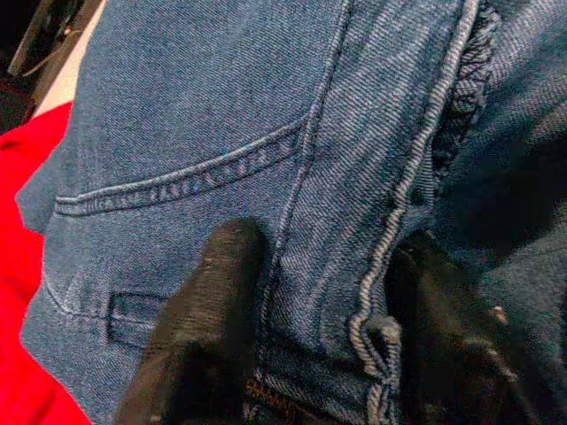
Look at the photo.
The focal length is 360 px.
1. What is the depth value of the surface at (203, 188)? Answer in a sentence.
From the viewpoint of this photo, the surface at (203, 188) is 111 mm away.
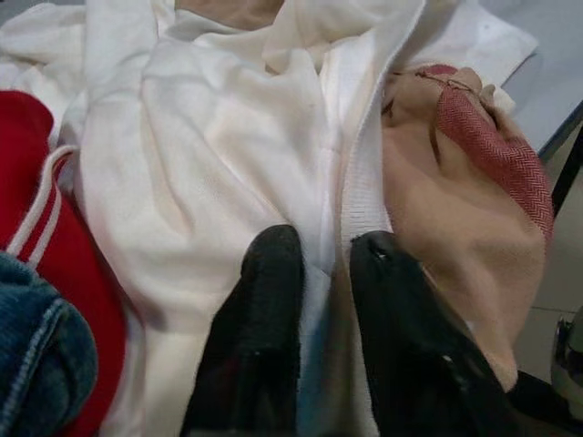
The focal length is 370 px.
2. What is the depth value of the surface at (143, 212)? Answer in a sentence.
From the viewpoint of this photo, the surface at (143, 212) is 127 mm away.
